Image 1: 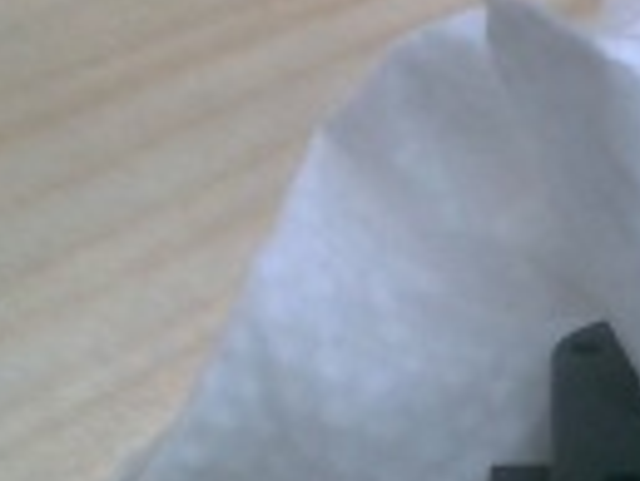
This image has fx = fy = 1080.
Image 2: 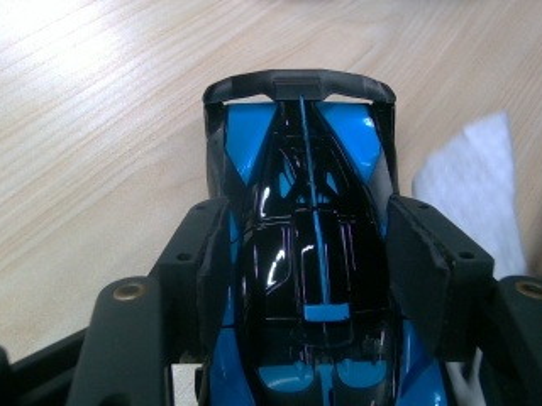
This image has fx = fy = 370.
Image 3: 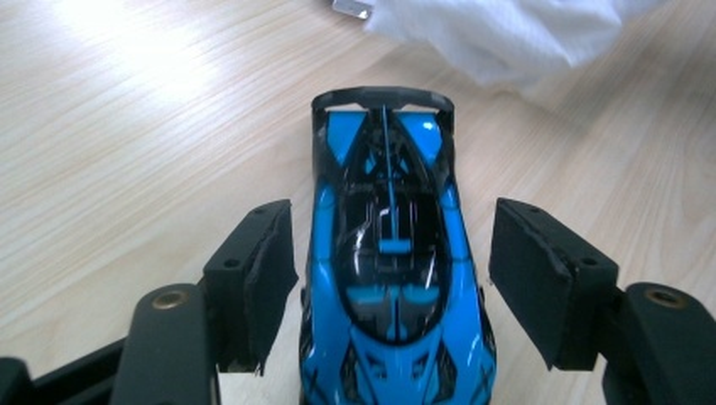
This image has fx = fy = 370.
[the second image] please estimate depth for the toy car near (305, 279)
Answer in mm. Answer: 97
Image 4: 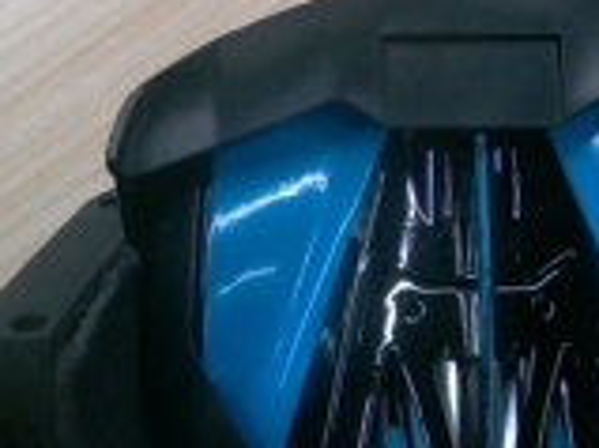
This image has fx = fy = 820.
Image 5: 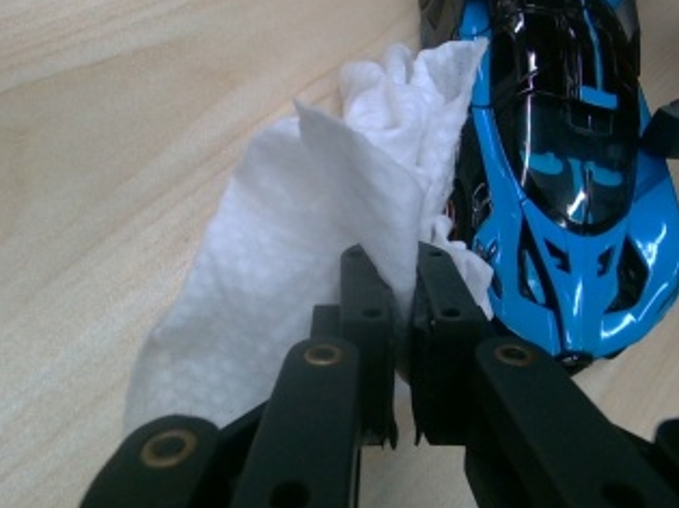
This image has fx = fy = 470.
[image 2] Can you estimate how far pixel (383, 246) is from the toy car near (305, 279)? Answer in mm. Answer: 22
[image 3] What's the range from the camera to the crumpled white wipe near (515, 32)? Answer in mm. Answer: 179
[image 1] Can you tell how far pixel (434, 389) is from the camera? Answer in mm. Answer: 95
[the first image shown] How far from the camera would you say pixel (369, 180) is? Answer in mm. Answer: 102
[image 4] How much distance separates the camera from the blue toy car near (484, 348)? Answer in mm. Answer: 75
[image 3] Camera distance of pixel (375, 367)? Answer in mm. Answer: 123
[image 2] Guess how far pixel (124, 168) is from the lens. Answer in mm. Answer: 153
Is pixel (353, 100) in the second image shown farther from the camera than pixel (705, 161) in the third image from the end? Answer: no
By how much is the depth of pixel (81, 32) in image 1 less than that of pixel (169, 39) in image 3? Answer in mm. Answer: 125
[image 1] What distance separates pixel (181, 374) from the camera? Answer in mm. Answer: 104
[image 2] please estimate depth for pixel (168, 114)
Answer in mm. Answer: 168
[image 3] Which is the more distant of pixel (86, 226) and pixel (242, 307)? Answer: pixel (86, 226)
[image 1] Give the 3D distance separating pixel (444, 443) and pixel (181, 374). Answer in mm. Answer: 26
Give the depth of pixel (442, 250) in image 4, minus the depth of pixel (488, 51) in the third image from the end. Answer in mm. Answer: -120
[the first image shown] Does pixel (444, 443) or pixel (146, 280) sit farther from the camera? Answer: pixel (146, 280)
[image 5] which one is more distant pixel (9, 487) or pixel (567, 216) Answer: pixel (567, 216)
